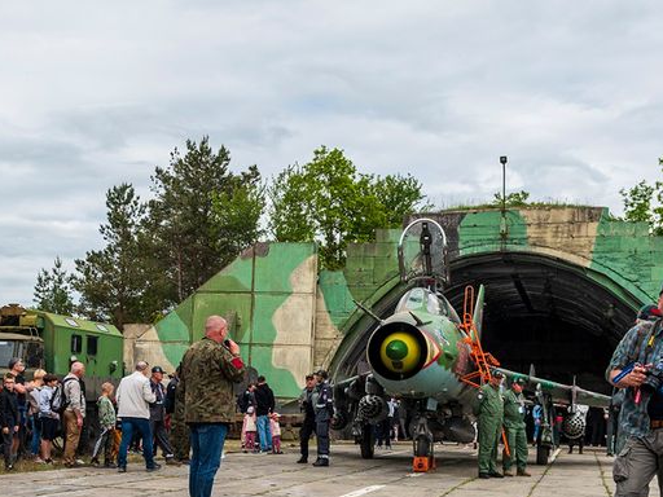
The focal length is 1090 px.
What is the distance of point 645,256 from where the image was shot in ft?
103

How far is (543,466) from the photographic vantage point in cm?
2099

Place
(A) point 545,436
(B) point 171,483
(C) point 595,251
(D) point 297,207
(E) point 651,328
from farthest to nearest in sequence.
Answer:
(D) point 297,207, (C) point 595,251, (A) point 545,436, (B) point 171,483, (E) point 651,328

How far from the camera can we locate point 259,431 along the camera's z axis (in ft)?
80.2

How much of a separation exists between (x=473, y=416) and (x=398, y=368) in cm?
210

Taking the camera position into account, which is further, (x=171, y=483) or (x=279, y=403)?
(x=279, y=403)

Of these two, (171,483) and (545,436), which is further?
(545,436)

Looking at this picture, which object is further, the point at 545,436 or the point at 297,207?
the point at 297,207

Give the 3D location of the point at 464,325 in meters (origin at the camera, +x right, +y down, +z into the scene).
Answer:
(2.37, 1.39, 19.59)

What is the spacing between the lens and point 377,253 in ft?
108

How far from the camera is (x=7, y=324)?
2346 cm

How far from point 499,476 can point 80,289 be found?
180 ft

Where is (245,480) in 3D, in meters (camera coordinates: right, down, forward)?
(-1.19, 3.22, 14.88)

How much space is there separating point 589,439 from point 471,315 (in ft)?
60.2

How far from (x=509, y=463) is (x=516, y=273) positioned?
54.3ft

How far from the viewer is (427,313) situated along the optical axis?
59.9 feet

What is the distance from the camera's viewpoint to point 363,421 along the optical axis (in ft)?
64.0

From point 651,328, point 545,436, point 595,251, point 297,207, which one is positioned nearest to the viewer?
point 651,328

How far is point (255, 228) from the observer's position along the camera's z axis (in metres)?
65.1

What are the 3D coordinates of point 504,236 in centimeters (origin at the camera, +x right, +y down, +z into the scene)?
(510, -34, 3261)

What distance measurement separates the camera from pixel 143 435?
1677cm

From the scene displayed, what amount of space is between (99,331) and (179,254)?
1497 inches

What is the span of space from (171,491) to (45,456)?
5.86m
